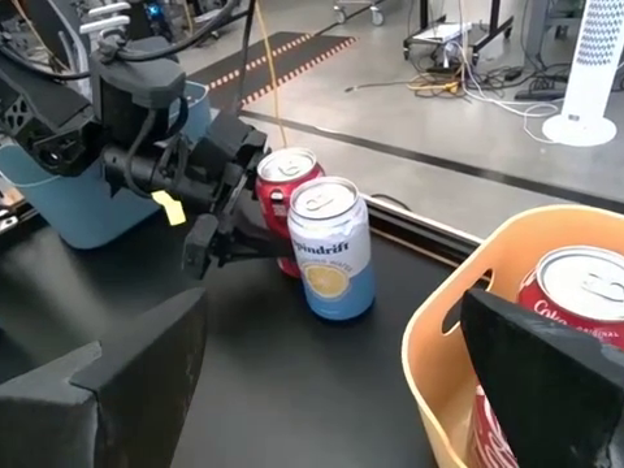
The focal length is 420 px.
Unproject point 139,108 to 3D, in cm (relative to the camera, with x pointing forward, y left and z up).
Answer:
(35.1, 14.6, 10.6)

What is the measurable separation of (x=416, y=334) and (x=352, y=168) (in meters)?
1.974

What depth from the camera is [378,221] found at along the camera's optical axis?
48.6 cm

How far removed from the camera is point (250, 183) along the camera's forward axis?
425 mm

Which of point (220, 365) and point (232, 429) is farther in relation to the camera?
point (220, 365)

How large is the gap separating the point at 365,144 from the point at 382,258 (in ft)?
6.365

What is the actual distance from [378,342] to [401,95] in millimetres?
2563

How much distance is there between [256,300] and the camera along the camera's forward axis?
438mm

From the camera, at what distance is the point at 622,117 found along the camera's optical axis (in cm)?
209.5

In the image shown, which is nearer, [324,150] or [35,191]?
[35,191]

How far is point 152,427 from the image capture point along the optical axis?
75mm

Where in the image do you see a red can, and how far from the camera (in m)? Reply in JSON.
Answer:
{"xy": [594, 293], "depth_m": 0.227}

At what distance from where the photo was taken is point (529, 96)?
236.6cm

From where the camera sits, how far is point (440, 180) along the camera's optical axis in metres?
1.969

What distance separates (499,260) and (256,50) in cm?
405.5

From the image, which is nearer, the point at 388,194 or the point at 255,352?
the point at 255,352

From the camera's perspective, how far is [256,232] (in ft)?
1.268

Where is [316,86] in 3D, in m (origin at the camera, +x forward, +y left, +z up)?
(3.039, -0.030, 1.057)
